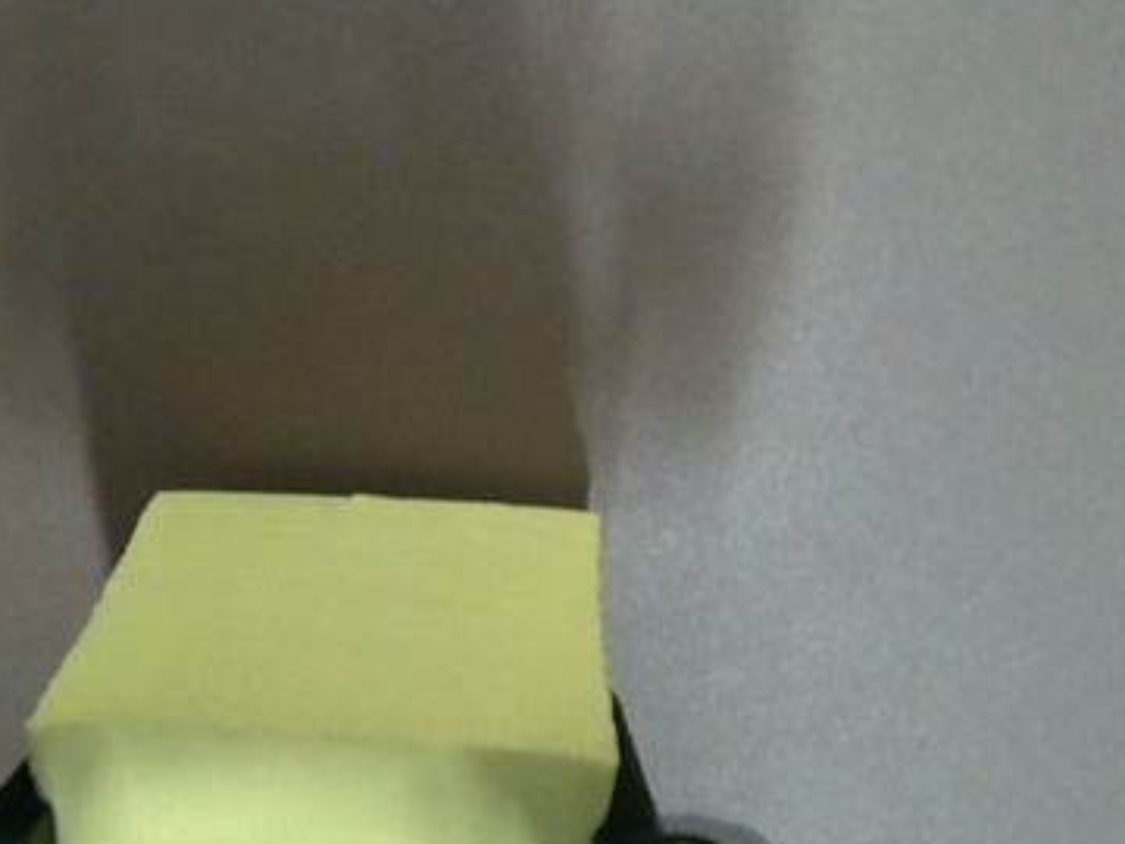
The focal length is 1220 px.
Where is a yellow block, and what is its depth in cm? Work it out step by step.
Position in the image: (326, 723)
Opposite edges: (39, 779), (610, 779)
Size in the image = 610 − 39 = 571 px
Real size ≈ 5.9 cm
Distance = focal length × real size / size in the image = 1220 × 5.9 / 571 = 12.6 cm
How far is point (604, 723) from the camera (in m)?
0.127
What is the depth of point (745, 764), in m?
0.190
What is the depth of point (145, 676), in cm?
13.0
